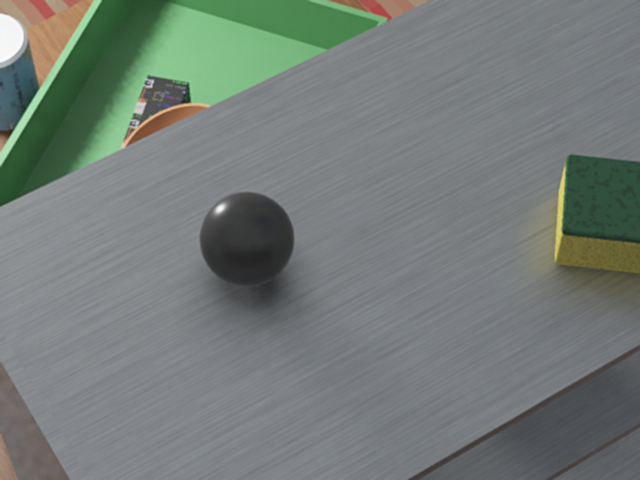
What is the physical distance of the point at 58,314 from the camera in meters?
0.965

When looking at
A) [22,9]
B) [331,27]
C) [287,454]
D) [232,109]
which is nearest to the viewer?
[287,454]

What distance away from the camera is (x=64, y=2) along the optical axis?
2651 mm

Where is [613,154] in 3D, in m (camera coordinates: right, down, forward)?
(0.188, -0.055, 1.031)

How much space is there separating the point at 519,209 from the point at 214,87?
78.7 centimetres

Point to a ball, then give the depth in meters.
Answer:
(247, 239), 0.933 meters

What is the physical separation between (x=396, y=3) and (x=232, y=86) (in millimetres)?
960

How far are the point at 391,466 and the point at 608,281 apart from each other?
0.183 metres

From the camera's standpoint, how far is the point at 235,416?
928 millimetres

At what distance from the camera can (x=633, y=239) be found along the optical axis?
95.0 cm

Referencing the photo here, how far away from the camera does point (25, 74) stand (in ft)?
5.445

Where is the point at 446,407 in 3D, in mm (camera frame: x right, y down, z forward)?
(73, 97, 932)

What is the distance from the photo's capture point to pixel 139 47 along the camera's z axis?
177.3 centimetres

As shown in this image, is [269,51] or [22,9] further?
[22,9]

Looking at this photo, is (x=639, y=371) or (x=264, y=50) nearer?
(x=639, y=371)

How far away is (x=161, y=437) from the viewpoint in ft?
3.021

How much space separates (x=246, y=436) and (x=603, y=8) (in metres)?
0.400

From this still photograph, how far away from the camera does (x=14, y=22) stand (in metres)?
1.653
